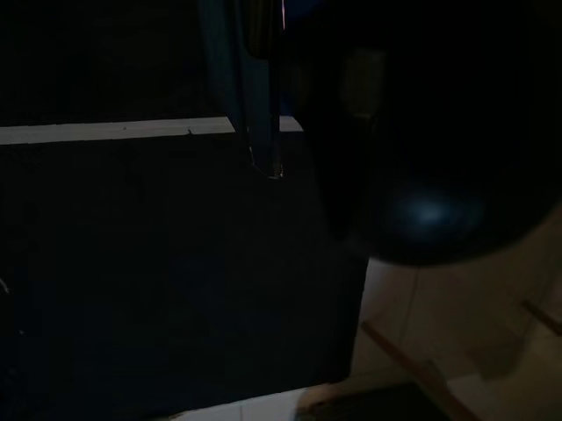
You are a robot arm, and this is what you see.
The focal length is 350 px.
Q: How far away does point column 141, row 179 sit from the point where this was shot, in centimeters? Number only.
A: 60.6
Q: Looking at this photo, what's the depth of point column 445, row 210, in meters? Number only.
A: 0.067
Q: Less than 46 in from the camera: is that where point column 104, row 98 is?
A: yes
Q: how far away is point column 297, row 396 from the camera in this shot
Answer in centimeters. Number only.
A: 98.1
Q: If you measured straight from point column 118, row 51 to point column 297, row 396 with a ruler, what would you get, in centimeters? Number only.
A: 93.3
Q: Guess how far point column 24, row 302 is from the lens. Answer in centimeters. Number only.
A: 65.5
